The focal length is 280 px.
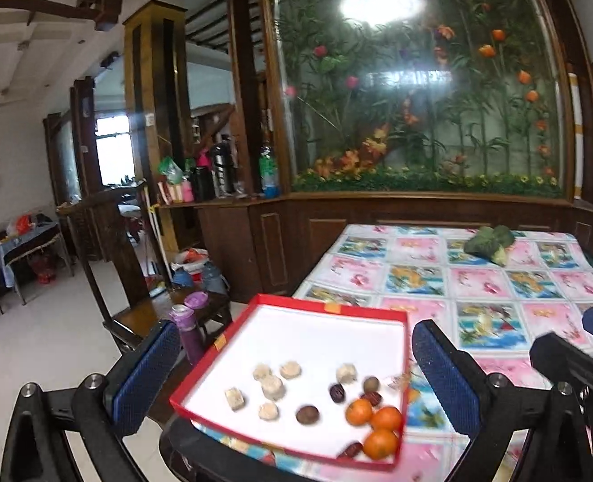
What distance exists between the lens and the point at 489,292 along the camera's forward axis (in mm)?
452

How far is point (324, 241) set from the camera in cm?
168.9

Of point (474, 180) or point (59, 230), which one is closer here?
point (474, 180)

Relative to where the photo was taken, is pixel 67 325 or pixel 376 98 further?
pixel 67 325

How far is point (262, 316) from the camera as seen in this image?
46.8 cm

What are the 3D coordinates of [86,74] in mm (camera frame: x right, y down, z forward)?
(-2621, -2070, 2215)

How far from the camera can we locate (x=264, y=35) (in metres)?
1.36

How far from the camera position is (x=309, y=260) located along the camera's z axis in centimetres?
178.5

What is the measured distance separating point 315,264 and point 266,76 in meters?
1.23

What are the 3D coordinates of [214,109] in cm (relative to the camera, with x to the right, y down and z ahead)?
(-163.5, -261.8, 491.8)

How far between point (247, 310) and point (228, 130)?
1.96 metres

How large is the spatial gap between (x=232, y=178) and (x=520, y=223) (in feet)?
6.28

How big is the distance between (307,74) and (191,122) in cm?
118.6

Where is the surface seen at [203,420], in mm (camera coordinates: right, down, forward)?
(-104, 200, 249)

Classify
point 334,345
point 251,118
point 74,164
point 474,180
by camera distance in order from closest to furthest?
point 334,345 < point 474,180 < point 251,118 < point 74,164

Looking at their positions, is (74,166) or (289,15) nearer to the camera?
(289,15)

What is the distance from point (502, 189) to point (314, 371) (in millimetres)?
1502

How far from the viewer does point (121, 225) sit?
101.1 centimetres

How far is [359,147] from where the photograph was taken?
1476mm

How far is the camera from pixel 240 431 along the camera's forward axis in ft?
0.83

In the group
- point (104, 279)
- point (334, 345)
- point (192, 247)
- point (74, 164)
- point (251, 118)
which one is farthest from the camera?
point (74, 164)

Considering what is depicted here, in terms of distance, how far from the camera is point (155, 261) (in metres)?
1.20

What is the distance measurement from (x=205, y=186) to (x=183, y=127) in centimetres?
72.5
